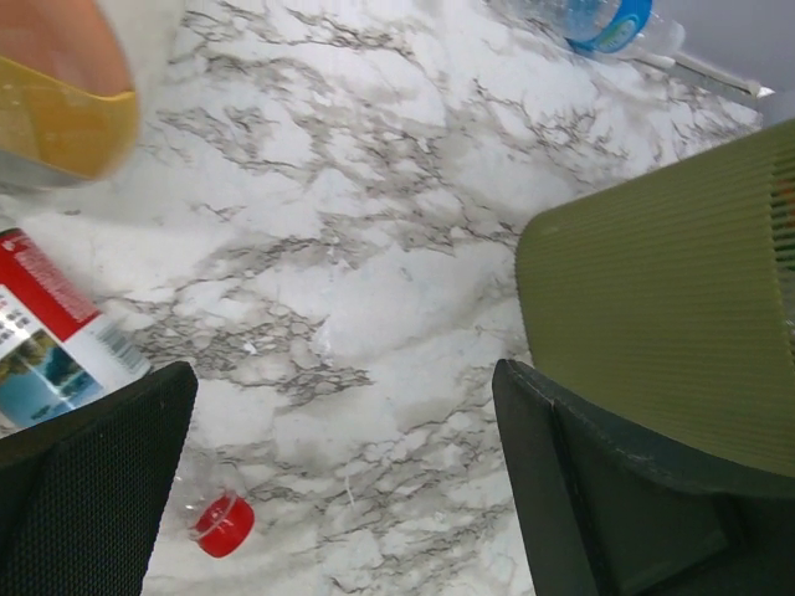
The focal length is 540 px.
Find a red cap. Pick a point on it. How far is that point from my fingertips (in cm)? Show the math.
Where the fingertips would meet: at (342, 372), depth ≈ 14.9 cm
Red cap: at (222, 527), depth ≈ 28.3 cm
Forward = object depth − fingertip depth = 28.3 − 14.9 = 13.4 cm
Right of the fingertips ≈ -7.0 cm
Down from the fingertips ≈ 9.9 cm
Total distance = √(forward² + right² + down²) = √(13.4² + (-7.0)² + 9.9²) = 18.1 cm
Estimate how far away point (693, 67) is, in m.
0.611
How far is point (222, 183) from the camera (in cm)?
34.0
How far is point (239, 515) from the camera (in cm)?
28.9
